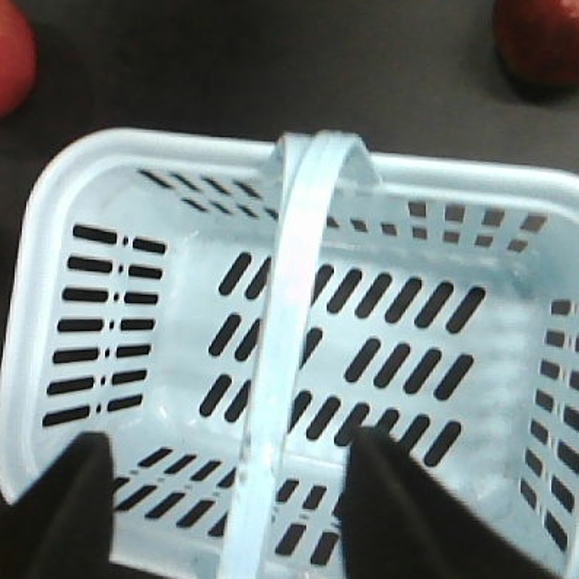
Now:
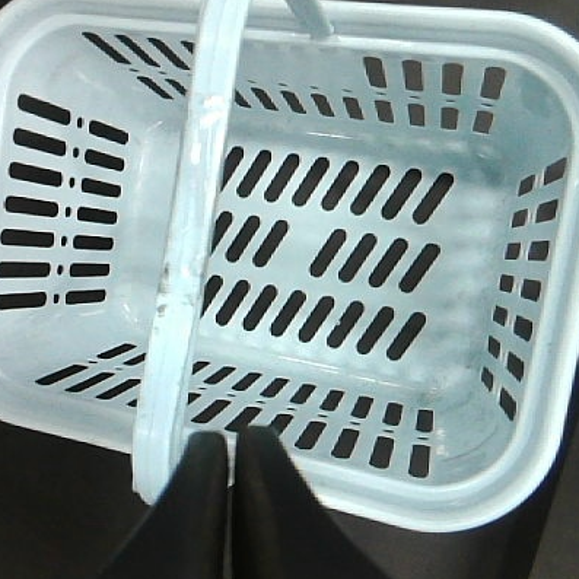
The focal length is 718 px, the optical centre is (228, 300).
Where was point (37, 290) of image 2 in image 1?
[82, 403]
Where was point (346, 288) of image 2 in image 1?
[381, 394]
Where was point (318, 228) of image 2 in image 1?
[352, 335]
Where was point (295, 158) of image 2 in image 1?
[328, 269]
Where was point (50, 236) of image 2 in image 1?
[95, 351]
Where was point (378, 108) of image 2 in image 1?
[414, 232]
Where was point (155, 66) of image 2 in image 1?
[200, 192]
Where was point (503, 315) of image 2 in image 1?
[544, 434]
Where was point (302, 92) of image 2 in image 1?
[341, 218]
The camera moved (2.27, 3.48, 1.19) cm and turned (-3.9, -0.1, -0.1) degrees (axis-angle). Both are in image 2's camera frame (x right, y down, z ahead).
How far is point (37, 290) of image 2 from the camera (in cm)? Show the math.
Same point in image 1: (82, 403)
Lens distortion: small
With the camera's turn undone = (82, 403) rotated by (3.9, 0.1, 0.1) degrees = (84, 353)
Disparity in y = 353 − 290 = 63 px
Pixels from centre = 353 − 300 = 53 px
Depth = (focal length × move down − pixels from centre × move ahead) ÷ disparity = (718 × 3.48 − 53 × 1.19) ÷ 63 = (2498.64 − 63.07) ÷ 63 = 2435.57 ÷ 63 = 38.7 cm
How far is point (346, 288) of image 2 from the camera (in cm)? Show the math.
Same point in image 1: (381, 394)
Lens distortion: small
With the camera's turn undone = (381, 394) rotated by (3.9, 0.1, 0.1) degrees = (381, 345)
Disparity in y = 345 − 288 = 57 px
Pixels from centre = 345 − 300 = 45 px
Depth = (focal length × move down − pixels from centre × move ahead) ÷ disparity = (718 × 3.48 − 45 × 1.19) ÷ 57 = (2498.64 − 53.55) ÷ 57 = 2445.09 ÷ 57 = 42.9 cm
